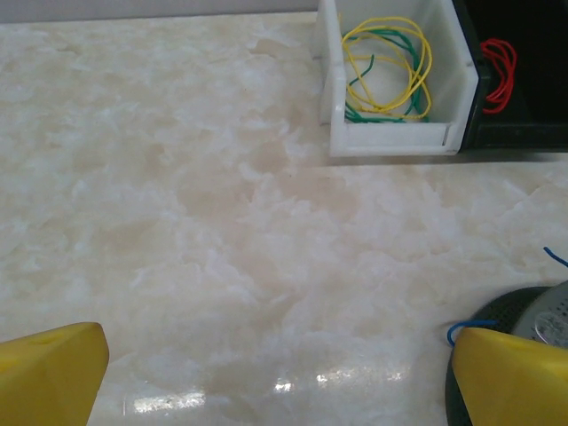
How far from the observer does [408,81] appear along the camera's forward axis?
371 mm

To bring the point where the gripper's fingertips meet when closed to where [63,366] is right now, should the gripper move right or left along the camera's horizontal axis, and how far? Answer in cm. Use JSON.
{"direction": "left", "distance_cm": 4.9}

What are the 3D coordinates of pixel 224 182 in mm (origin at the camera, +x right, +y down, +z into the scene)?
(-51, -31, 328)

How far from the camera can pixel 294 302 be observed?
0.290 m

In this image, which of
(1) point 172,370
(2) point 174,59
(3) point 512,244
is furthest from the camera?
(2) point 174,59

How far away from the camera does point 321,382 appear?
0.881ft

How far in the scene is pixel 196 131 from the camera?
1.142 ft

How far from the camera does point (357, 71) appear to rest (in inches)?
14.56

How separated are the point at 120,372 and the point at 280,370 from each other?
0.123 m

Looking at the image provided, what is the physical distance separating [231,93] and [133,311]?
0.234 metres

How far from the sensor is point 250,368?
27.0cm

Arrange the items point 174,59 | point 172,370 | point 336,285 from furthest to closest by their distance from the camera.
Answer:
point 174,59, point 336,285, point 172,370

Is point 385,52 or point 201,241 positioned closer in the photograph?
point 201,241

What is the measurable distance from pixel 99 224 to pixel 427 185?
306mm

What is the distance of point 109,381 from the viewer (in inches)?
10.29

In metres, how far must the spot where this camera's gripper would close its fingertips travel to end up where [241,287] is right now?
0.203

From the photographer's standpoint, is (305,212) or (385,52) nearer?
(305,212)

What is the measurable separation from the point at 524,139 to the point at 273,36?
283mm

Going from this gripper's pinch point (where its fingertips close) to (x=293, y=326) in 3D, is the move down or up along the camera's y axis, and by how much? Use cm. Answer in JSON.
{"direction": "down", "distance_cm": 5.5}

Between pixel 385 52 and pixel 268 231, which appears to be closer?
pixel 268 231

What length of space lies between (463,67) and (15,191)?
1.350 feet

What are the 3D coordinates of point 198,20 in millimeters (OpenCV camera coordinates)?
(-93, -228, 406)

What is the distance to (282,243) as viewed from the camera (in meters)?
0.309

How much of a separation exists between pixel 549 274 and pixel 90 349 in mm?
367

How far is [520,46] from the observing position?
0.384 metres

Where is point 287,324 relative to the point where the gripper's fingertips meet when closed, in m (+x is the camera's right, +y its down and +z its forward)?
(0.006, 0.054, 0.190)

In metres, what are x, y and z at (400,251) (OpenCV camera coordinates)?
(0.109, 0.032, 0.311)
